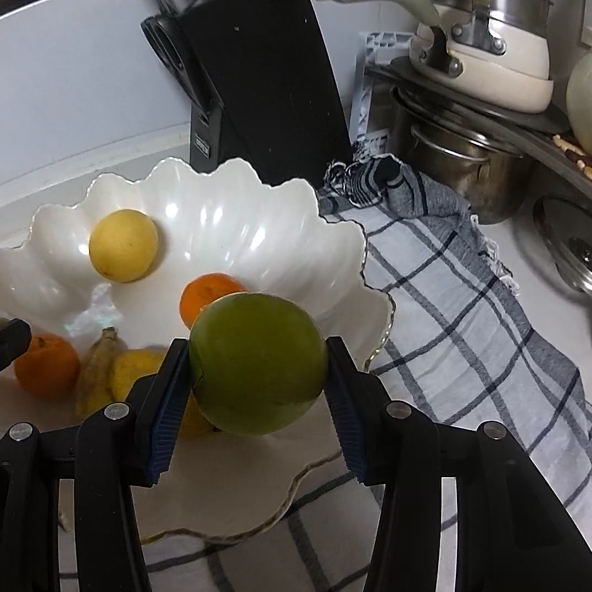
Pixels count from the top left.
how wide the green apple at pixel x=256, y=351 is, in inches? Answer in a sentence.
The real width of the green apple at pixel x=256, y=351 is roughly 1.6 in.

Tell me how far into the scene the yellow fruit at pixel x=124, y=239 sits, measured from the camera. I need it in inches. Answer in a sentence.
In camera coordinates, the yellow fruit at pixel x=124, y=239 has a depth of 9.5 in.

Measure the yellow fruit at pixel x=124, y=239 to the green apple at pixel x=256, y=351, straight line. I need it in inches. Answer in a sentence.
As the crow flies, the yellow fruit at pixel x=124, y=239 to the green apple at pixel x=256, y=351 is 7.2 in.

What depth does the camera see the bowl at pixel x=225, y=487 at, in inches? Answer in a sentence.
From where the picture was taken, the bowl at pixel x=225, y=487 is about 5.4 in away.

